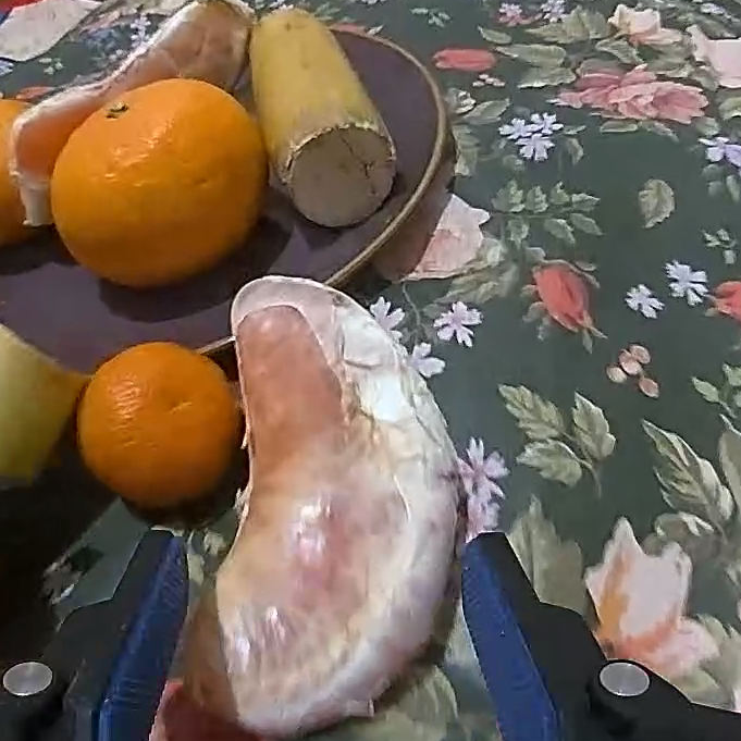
Scanning this image left to right, as in English, would you reach the orange @ (161, 178) after or before the centre?
Answer:
Before
To slide the orange @ (161, 178) toward the centre of the photo, which side of it should you push on, right or left?
Answer:
Left
